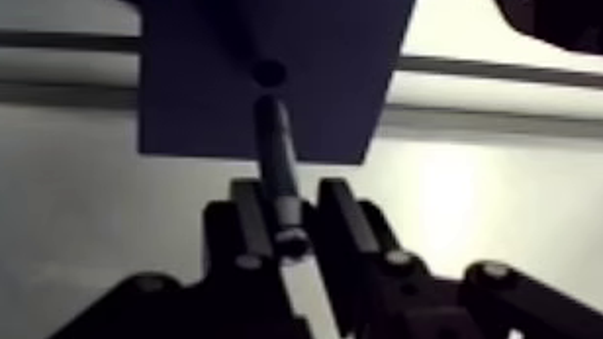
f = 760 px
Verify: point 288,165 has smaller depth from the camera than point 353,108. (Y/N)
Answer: Y
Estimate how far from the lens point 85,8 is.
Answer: 27.4 cm
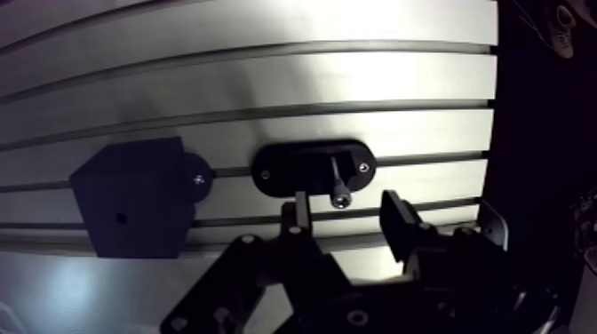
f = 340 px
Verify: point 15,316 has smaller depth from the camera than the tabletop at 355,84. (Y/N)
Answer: N
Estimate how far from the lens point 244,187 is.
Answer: 29.8 cm
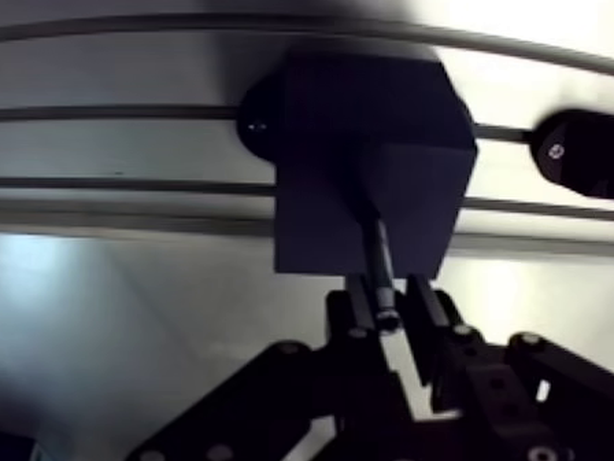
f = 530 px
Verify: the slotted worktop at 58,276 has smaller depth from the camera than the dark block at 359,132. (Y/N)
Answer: N
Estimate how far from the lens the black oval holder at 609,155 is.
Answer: 23.7 cm
